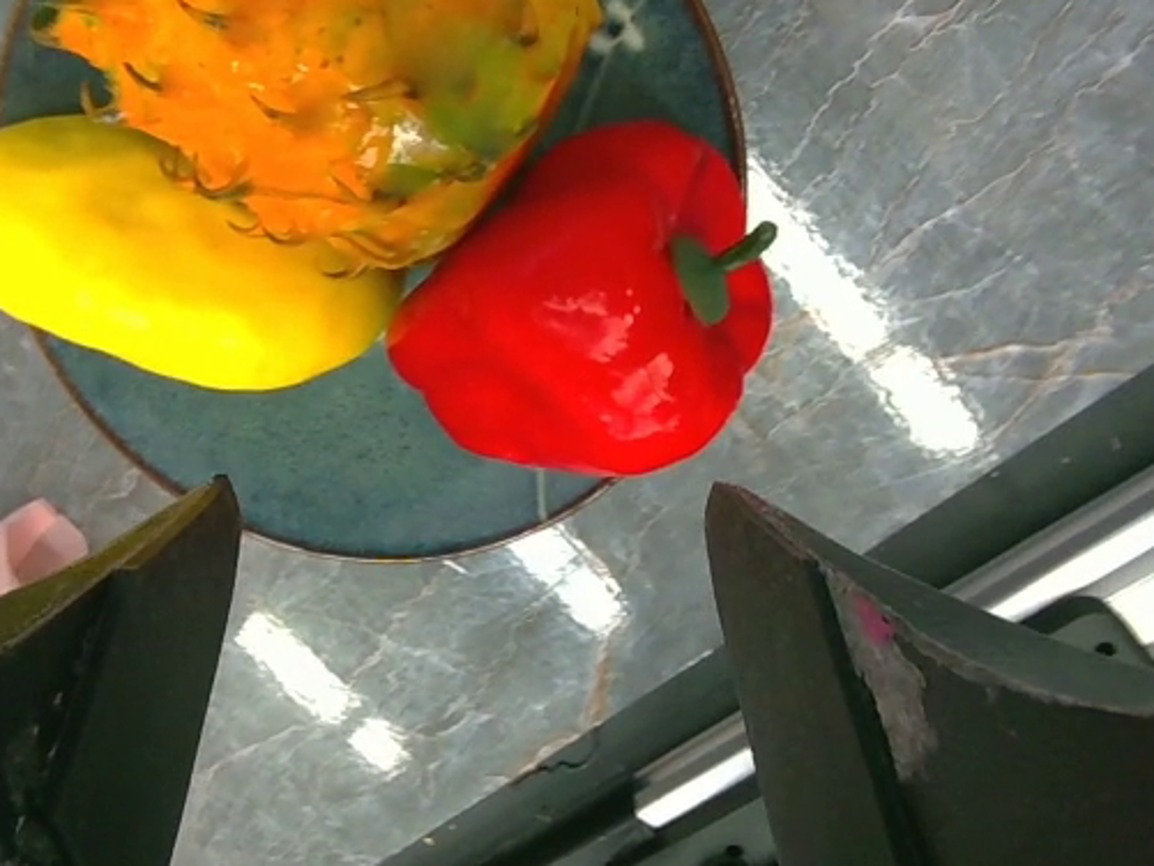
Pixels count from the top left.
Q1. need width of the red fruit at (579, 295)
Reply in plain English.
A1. Width-wise, the red fruit at (579, 295) comes in at 3.6 in.

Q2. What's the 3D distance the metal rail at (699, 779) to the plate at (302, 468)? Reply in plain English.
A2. The metal rail at (699, 779) and the plate at (302, 468) sit about 7.2 in from each other.

